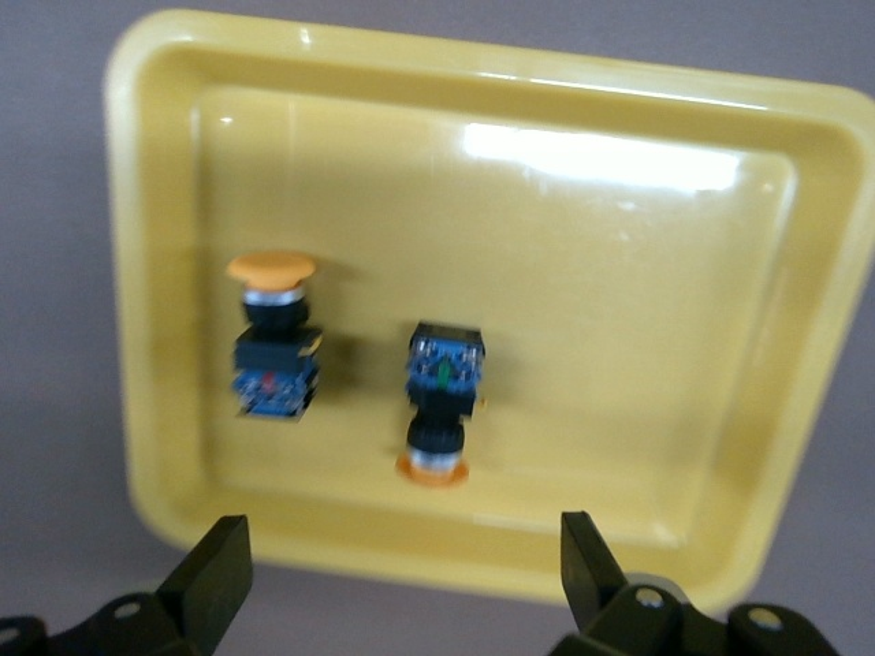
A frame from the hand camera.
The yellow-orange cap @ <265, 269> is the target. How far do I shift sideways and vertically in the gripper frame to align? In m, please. left 0.068 / up 0.078
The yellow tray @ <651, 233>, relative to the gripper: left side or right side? right
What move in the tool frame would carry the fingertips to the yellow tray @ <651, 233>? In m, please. right 0.112 / up 0.095 / forward 0.099
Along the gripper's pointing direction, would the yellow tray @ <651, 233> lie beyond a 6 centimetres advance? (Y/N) Y
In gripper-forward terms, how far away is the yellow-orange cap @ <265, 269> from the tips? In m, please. 0.088
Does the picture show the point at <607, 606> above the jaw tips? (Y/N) N
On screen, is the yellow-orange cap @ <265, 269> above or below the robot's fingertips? above
